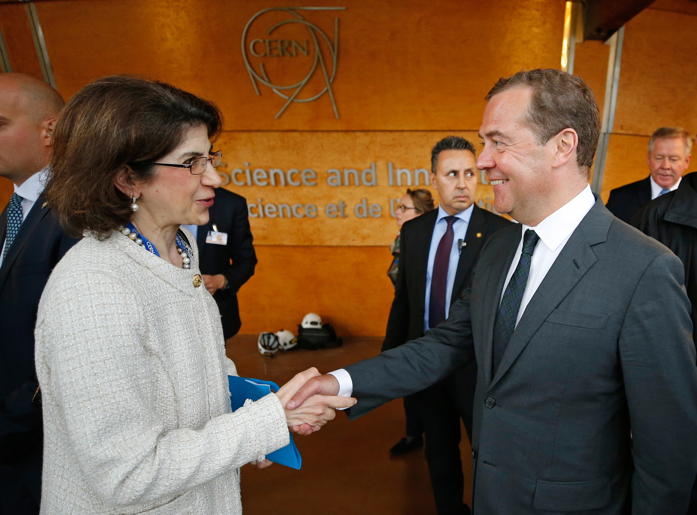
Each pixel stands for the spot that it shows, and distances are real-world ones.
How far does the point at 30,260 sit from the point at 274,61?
431 centimetres

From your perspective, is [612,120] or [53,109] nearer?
[53,109]

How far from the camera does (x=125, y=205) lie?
1215 millimetres

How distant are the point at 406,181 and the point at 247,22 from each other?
99.2 inches

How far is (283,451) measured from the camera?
1349 mm

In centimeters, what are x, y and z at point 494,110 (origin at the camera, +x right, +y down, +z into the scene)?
(47, -47, 151)

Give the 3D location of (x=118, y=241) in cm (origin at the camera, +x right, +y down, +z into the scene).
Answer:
(-58, -4, 119)

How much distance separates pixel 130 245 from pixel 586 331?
1.21 metres

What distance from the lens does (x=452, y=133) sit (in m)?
5.44

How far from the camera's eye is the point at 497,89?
5.03ft

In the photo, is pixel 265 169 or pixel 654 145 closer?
pixel 654 145

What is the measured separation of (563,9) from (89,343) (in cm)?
576

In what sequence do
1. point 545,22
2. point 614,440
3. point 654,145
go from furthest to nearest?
point 545,22, point 654,145, point 614,440

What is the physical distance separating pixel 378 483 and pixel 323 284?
10.4 feet

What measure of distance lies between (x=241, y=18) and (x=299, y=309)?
3.50 metres

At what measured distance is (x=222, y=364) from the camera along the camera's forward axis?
54.5 inches

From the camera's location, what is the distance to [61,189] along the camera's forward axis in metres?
1.16

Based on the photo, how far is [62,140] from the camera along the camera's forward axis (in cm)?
117

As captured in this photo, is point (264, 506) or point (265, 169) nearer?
point (264, 506)

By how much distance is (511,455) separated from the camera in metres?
1.40

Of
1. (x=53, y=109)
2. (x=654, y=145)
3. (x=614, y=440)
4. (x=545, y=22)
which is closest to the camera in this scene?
(x=614, y=440)

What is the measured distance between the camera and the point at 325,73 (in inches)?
210

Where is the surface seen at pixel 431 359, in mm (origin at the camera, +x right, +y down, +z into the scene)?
(323, 398, 1835)
